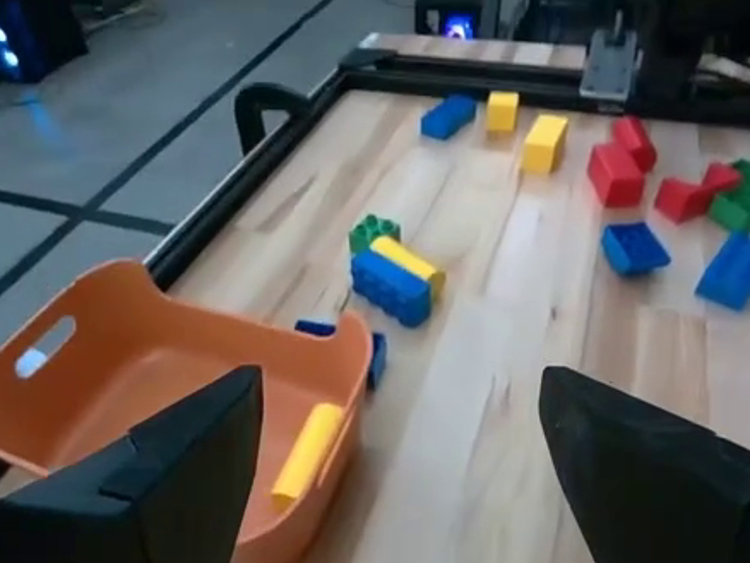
Operator: Which word wrongly describes where the red block seen at (617, 177) is relative to the yellow block seen at (386, 245), right or left?
Robot: left
Operator: Suppose a half-photo thumbnail must exclude the blue block seen at (735, 271). Which half, right or left, should it show?
Robot: left
Operator: If I flick the blue block seen at (735, 271) sideways toward whichever left-or-right border of the image is farthest, does it go left or right?
Robot: left
